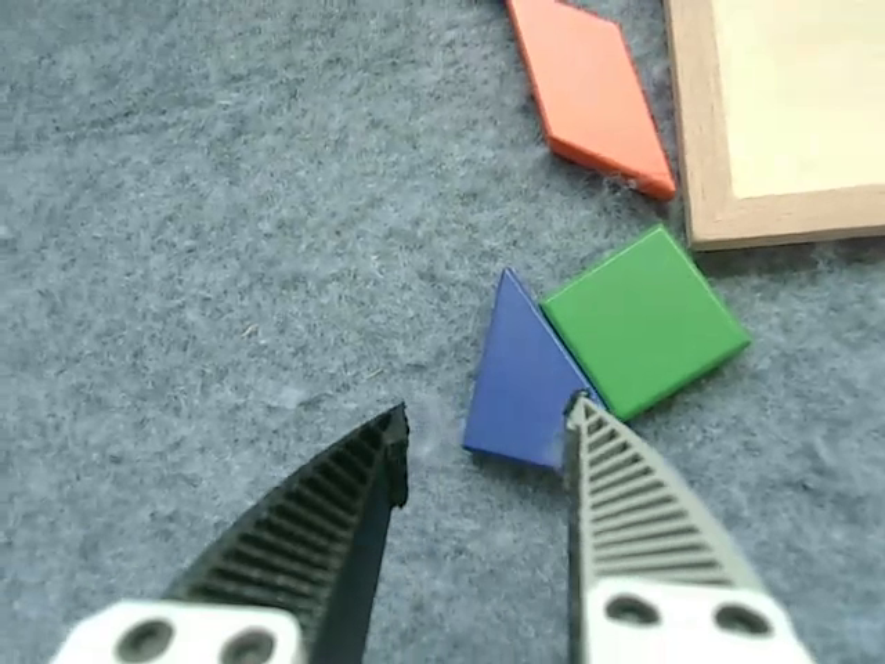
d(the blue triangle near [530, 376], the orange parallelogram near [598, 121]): 7 centimetres
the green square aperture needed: 3 centimetres
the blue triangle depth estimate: 15 centimetres
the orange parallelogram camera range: 16 centimetres
